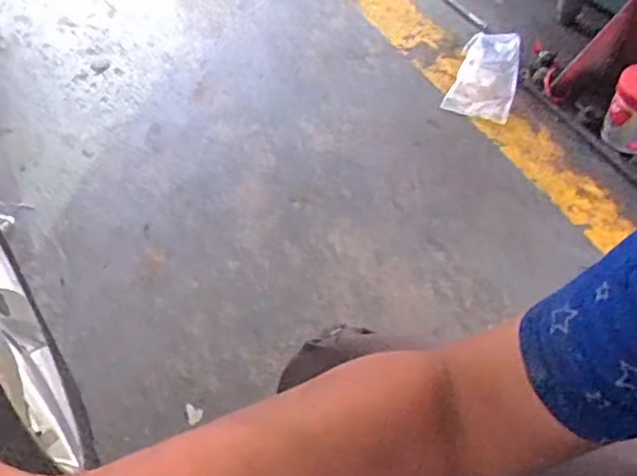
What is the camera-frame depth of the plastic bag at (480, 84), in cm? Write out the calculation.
Edges: (497, 33), (472, 117)
Physical size across the line of sight ~ 17.6 cm
Size in the image = sqrt((497 - 472)**2 + (117 - 33)**2) = 88 px
Focal length ~ 640 px
Depth = focal length * physical size / size in the image = 640 * 17.6 / 88 = 128.0 cm
